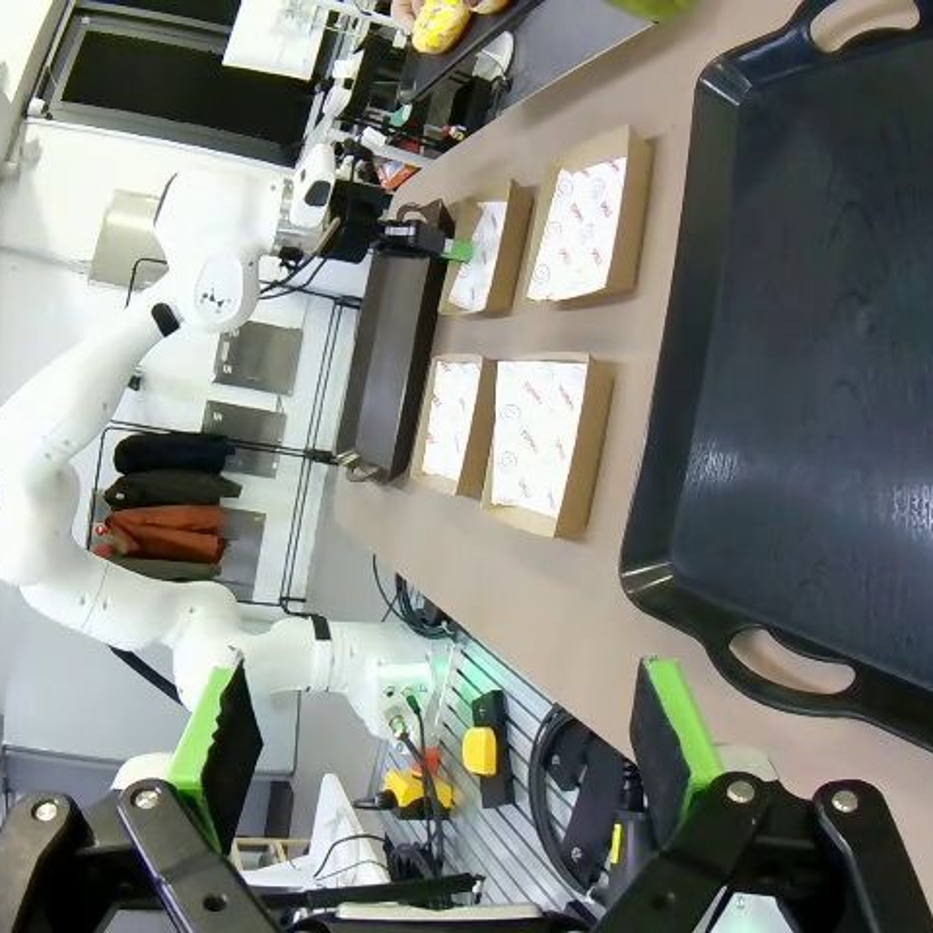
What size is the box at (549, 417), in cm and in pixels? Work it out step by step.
Real span: about 15.0 cm
Edge pixels: (535, 533), (557, 353)
Apparent span = sqrt((557 - 535)^2 + (533 - 353)^2) = 181 px
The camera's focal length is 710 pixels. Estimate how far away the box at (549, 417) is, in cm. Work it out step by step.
Distance from the camera = focal length * real span / apparent span = 710 * 15.0 / 181 = 58.8 cm
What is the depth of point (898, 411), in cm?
29.7
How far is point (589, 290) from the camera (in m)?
0.544
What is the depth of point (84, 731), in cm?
381.7
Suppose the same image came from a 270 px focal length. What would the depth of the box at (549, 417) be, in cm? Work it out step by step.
Distance from the camera = focal length * real span / apparent span = 270 * 15.0 / 181 = 22.4 cm
